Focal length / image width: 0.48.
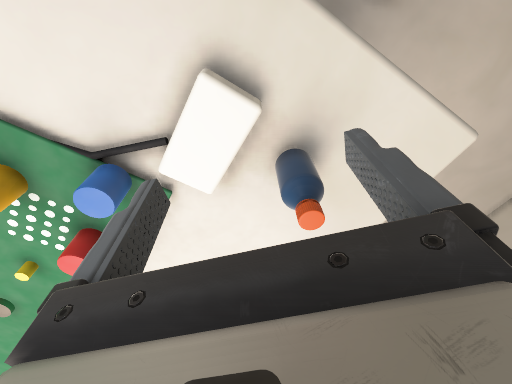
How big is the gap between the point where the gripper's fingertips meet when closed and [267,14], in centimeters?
24.9

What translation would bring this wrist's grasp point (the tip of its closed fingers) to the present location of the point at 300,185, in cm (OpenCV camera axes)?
(6.0, 0.5, 17.5)

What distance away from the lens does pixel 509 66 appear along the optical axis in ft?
3.42

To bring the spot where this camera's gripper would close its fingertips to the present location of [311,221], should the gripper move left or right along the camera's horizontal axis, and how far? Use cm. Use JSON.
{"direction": "right", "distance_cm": 6.9}

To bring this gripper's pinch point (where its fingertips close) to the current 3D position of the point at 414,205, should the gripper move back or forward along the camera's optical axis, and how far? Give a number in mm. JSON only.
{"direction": "back", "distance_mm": 69}

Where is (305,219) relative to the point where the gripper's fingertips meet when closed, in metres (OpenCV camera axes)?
(0.061, 0.046, 0.148)

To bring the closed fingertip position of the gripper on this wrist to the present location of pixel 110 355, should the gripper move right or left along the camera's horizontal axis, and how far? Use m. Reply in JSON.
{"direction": "left", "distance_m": 0.027}

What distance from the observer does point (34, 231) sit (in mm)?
458

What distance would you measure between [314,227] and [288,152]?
0.442ft

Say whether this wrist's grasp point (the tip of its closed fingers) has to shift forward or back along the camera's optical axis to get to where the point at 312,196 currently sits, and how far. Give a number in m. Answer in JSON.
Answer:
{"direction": "forward", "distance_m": 0.170}

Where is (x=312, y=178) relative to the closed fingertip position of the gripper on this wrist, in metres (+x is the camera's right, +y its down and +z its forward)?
(0.077, -0.004, 0.179)

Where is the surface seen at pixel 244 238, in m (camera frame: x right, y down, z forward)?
(-0.023, 0.093, 0.510)

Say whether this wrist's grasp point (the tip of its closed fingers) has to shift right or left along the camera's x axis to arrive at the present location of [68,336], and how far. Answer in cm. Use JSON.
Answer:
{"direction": "left", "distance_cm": 4.1}

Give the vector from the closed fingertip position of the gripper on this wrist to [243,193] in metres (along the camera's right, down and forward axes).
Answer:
(-0.019, 0.016, 0.296)

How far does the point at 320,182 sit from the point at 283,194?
51mm

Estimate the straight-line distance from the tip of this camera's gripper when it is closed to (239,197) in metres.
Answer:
0.30

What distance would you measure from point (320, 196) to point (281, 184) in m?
0.06

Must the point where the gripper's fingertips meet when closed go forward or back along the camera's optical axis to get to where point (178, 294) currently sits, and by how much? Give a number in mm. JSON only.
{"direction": "back", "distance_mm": 90}

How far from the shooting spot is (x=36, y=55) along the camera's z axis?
317mm

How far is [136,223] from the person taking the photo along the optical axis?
0.12 metres
